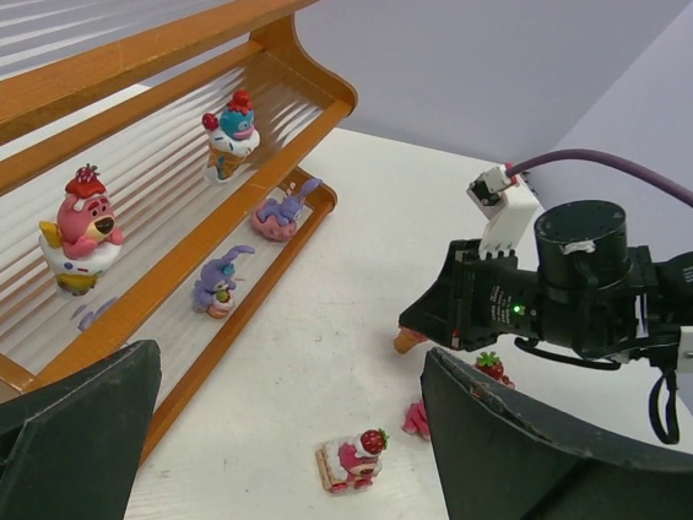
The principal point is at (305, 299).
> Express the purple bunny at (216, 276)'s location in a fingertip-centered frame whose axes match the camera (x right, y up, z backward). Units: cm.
-8.2, 4.0, -32.2
